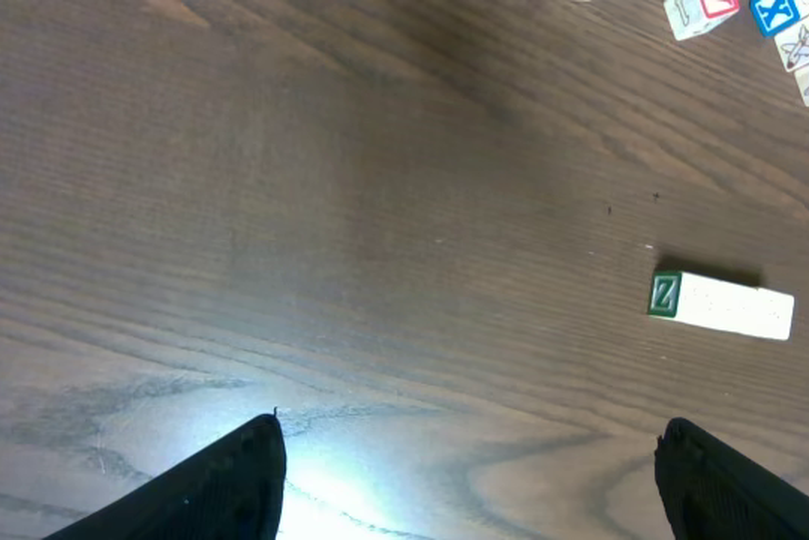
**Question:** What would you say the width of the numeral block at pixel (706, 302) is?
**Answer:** 3.0 centimeters

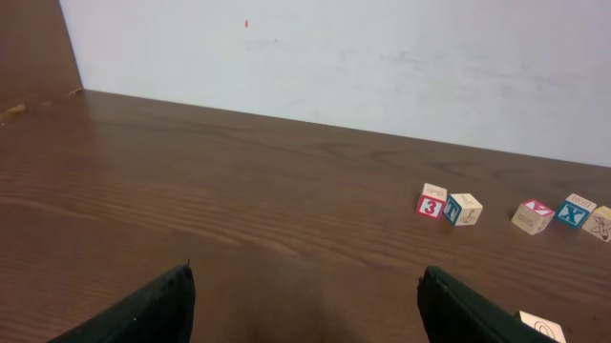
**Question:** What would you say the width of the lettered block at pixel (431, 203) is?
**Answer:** 3.1 centimeters

